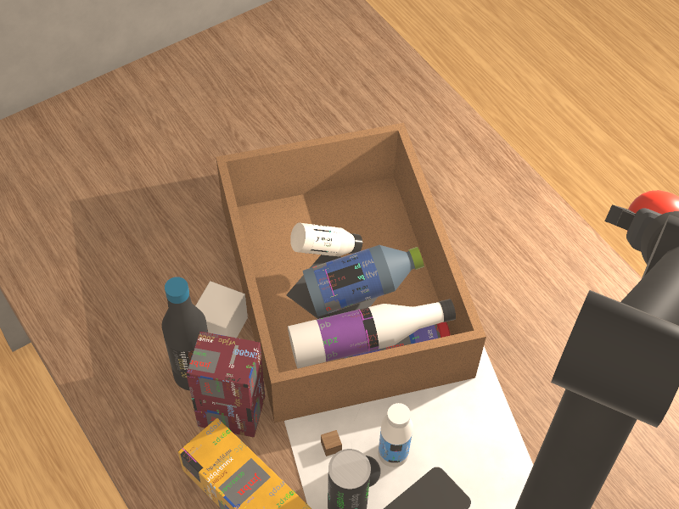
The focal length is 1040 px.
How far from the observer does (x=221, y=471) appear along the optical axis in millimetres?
1364

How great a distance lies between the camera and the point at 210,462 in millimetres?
1370

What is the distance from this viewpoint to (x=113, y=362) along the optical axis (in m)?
1.526

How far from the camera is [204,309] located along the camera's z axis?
1499 millimetres

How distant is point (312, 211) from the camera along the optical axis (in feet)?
5.522

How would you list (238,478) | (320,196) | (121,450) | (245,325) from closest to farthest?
1. (238,478)
2. (121,450)
3. (245,325)
4. (320,196)

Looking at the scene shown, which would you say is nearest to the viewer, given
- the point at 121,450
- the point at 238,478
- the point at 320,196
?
the point at 238,478

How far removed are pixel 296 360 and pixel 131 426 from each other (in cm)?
26.1

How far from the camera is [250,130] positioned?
5.862 feet

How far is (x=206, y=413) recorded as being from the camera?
1.427m

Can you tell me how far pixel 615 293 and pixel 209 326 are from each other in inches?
24.65

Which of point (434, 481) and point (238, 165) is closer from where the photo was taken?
point (434, 481)

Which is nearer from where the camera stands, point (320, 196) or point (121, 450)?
point (121, 450)

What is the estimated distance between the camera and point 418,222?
1.622m

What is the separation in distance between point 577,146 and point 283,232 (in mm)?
1240

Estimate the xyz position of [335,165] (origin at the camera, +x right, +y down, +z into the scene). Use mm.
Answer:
(-6, -142, 1663)

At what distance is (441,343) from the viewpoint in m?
1.413

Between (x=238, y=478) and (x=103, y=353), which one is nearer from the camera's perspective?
(x=238, y=478)

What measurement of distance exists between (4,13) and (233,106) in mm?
405

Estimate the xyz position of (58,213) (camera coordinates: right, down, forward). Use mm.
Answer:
(-453, -66, 1679)

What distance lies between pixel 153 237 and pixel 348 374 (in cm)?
43.8

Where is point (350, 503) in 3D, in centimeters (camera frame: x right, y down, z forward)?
(1.3, 31.7, 132.3)

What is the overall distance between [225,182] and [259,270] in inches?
5.89
